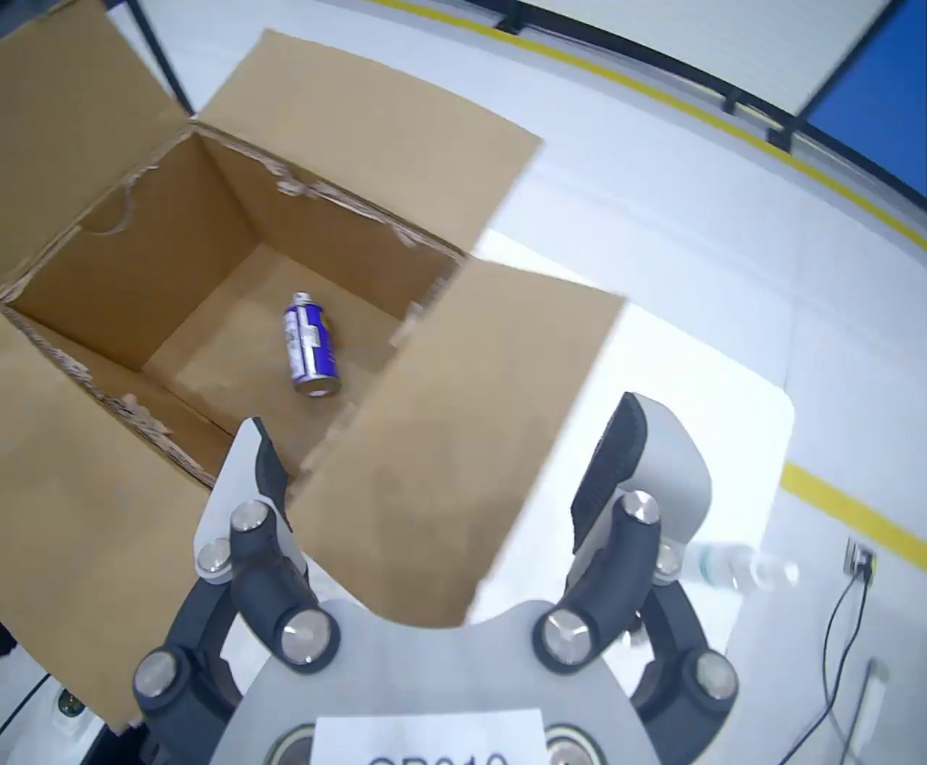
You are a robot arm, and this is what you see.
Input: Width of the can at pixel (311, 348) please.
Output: Roughly 44 millimeters
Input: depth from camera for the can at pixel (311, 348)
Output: Roughly 362 millimeters
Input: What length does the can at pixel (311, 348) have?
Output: Roughly 119 millimeters
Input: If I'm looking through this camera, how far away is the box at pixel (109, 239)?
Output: Roughly 299 millimeters
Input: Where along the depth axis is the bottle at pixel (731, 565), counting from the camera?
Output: Roughly 271 millimeters
